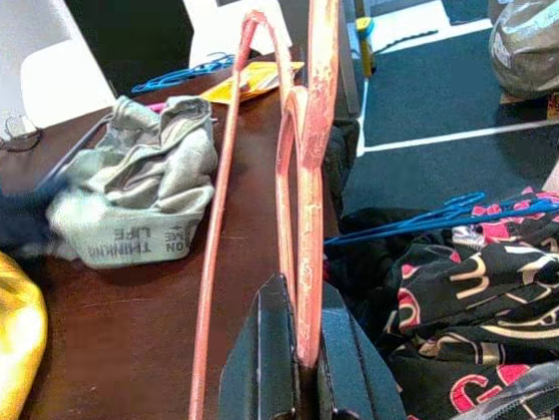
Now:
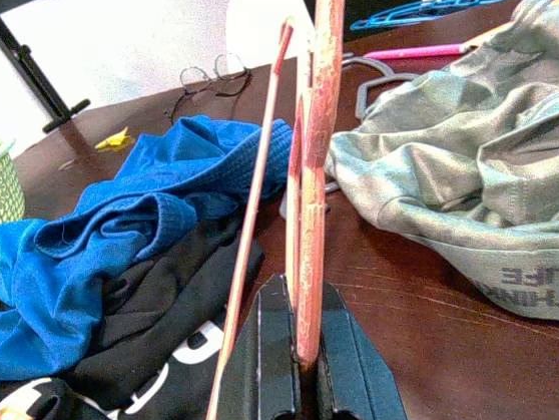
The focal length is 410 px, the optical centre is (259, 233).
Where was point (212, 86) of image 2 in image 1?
[6, 146]
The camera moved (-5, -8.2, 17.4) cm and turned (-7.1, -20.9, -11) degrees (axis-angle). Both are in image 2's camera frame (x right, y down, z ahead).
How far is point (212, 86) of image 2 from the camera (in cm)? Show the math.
Match in image 1: (6, 146)
Lens distortion: small
With the camera's turn undone = (6, 146) rotated by (7.1, 20.9, 11) degrees = (198, 77)
Shift in x = 198 - 212 = -14 px
Pixels from centre = 198 - 259 = -61 px
Depth = (focal length * move right - pixels from centre * move ahead) / shift = (410 * (-5) - (-61) * 17.4) / (-14) = (-2050 - (-1061.4)) / (-14) = -988.6 / (-14) = 70.6 cm
